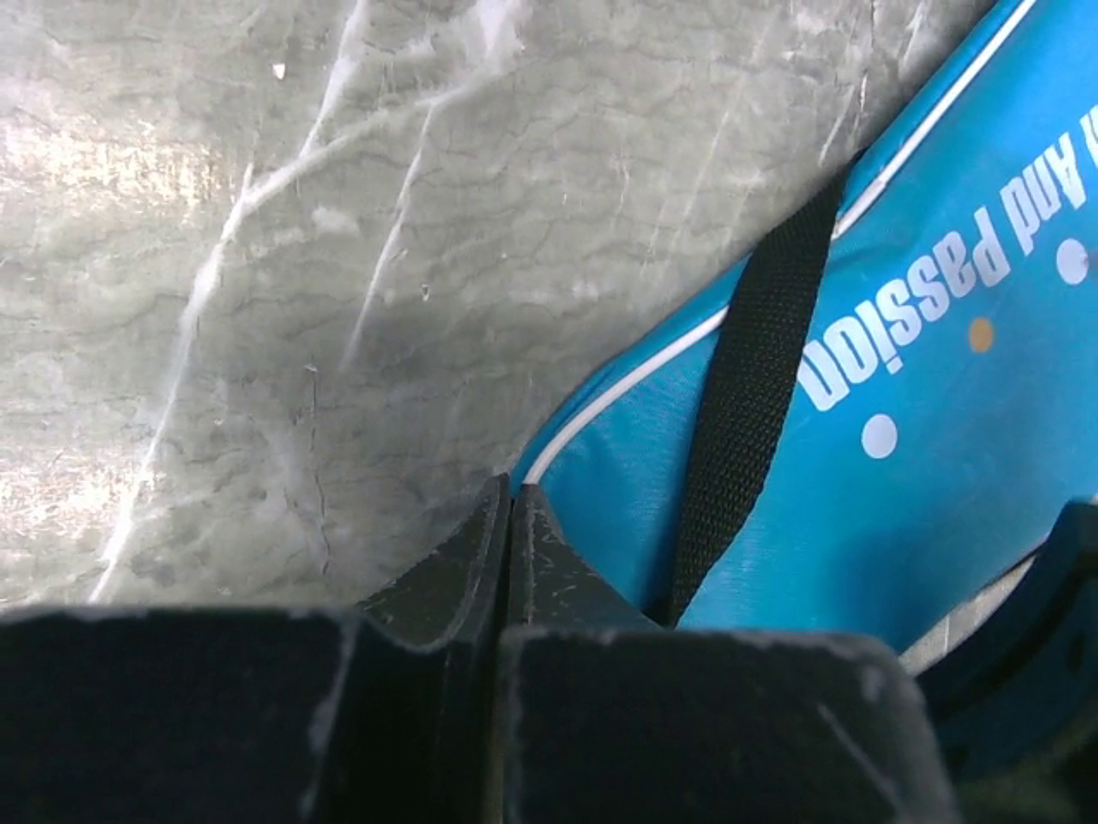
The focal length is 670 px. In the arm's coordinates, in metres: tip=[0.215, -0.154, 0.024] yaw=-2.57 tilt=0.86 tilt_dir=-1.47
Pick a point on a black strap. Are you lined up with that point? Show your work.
Black strap: at (760, 342)
Going straight down, the gripper lands at: (494, 482)
Gap right in the image ≈ 0.064 m
Gap up in the image ≈ 0.034 m
Image right, in the arm's axes = (cos(yaw), sin(yaw)) = (cos(-2.57), sin(-2.57)) = (-0.841, -0.541)
Image up, in the arm's axes = (-sin(yaw), cos(yaw)) = (0.541, -0.841)
Move = gap right × image right + gap up × image up = 0.064 × (-0.841, -0.541) + 0.034 × (0.541, -0.841) = (-0.035, -0.063) m
Goal = tip + move = (0.215, -0.154) + (-0.035, -0.063) = (0.180, -0.217) m
Length of the move = √((-0.035)² + (-0.063)²) = 0.072 m
Lined up (within 0.02 m)? 0.072 ≥ 0.02, so no
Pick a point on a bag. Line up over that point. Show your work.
Bag: at (844, 438)
Going straight down, the gripper lands at: (494, 482)
Gap right in the image ≈ 0.087 m
Gap up in the image ≈ 0.008 m
Image right, in the arm's axes = (cos(yaw), sin(yaw)) = (cos(-2.57), sin(-2.57)) = (-0.841, -0.541)
Image up, in the arm's axes = (-sin(yaw), cos(yaw)) = (0.541, -0.841)
Move = gap right × image right + gap up × image up = 0.087 × (-0.841, -0.541) + 0.008 × (0.541, -0.841) = (-0.069, -0.054) m
Goal = tip + move = (0.215, -0.154) + (-0.069, -0.054) = (0.146, -0.208) m
Length of the move = √((-0.069)² + (-0.054)²) = 0.088 m
Lined up already (within 0.02 m)? 0.088 ≥ 0.02, so no
